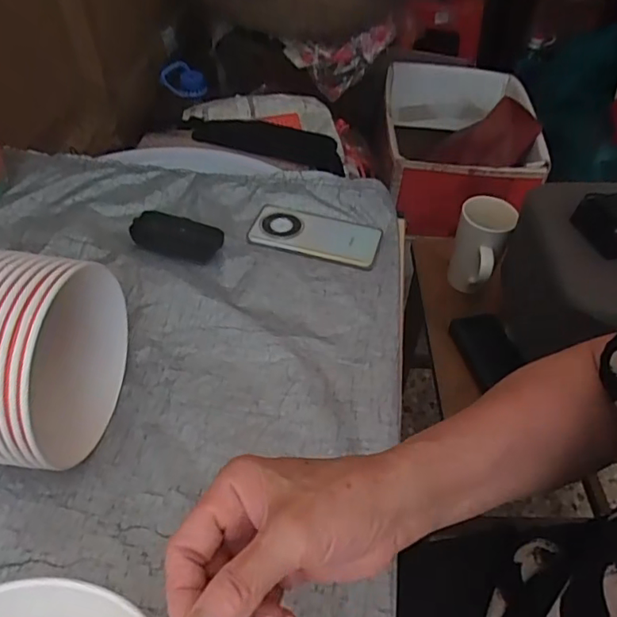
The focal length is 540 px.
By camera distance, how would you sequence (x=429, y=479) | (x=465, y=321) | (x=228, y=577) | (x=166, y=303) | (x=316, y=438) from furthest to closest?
(x=465, y=321), (x=166, y=303), (x=316, y=438), (x=429, y=479), (x=228, y=577)

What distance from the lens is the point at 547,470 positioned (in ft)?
1.118

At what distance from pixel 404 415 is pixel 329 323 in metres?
0.701

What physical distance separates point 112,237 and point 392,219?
0.353 meters

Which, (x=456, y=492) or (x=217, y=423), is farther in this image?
(x=217, y=423)

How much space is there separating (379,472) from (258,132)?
0.920m

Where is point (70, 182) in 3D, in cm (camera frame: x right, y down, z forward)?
(-31.4, -16.6, 71.6)

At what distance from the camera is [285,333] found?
565 mm

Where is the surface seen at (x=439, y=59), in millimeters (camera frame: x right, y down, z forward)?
(416, -787, 1681)

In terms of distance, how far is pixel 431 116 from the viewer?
161.7 centimetres

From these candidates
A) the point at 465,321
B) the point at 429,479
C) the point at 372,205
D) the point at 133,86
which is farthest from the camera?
the point at 133,86

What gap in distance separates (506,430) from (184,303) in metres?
0.371

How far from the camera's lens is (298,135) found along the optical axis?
42.21 inches

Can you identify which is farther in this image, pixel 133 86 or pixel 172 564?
pixel 133 86

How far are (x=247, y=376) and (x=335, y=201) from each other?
0.306 metres

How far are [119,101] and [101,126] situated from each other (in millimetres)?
69

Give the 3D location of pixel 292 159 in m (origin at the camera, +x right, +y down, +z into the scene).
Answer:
(-0.031, -0.282, 1.017)

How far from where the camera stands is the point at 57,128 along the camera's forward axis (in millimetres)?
1143

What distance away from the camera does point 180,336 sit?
0.563 meters

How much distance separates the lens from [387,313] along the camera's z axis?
603 mm

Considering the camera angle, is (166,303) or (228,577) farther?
(166,303)

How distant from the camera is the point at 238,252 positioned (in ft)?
2.156

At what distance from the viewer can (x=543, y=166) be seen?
1.246 meters
